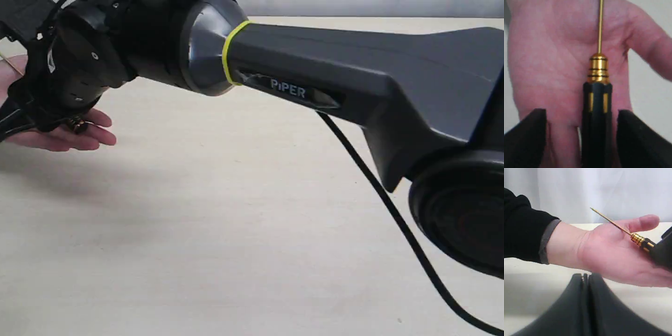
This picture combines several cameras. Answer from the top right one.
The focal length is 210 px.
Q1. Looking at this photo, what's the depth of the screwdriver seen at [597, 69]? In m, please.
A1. Seen from the camera, the screwdriver seen at [597, 69] lies at a depth of 0.116 m.

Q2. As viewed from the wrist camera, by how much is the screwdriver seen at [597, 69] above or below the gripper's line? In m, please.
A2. Viewed through the wrist-mounted camera, the screwdriver seen at [597, 69] is displaced vertically from the gripper's boresight by 0.031 m up.

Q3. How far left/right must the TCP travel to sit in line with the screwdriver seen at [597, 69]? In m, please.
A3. The lateral offset of the screwdriver seen at [597, 69] from the gripper fingertips is 0.009 m right.

